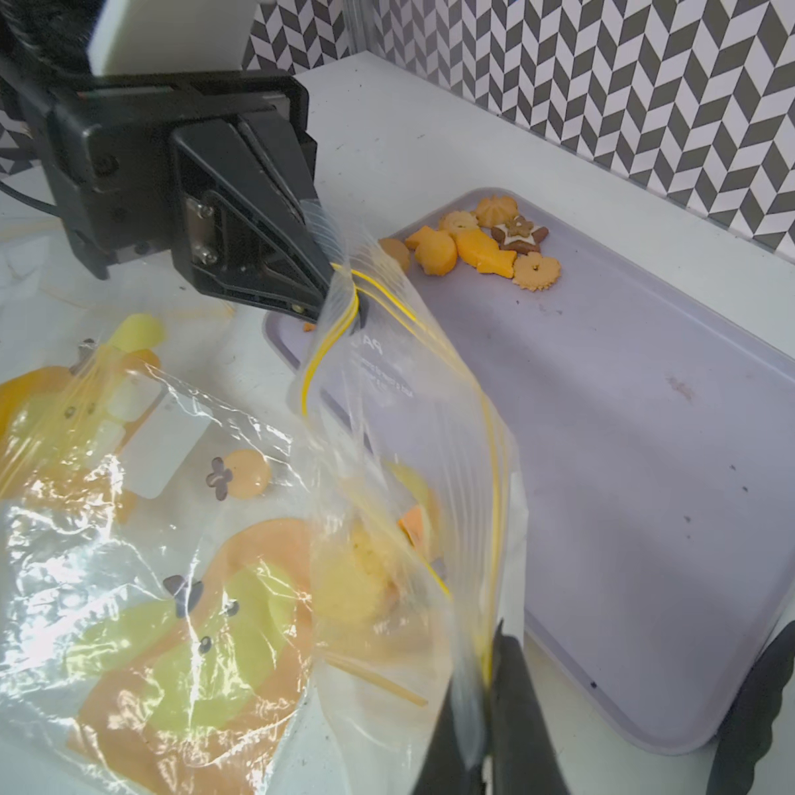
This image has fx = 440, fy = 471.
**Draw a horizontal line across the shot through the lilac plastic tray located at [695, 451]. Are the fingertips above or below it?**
Below.

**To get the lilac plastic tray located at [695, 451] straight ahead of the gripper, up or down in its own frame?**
Down.

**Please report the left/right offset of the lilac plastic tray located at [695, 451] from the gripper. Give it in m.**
Right: 0.168 m.

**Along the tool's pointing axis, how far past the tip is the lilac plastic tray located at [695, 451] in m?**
0.200 m.

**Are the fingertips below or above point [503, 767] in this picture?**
Above.

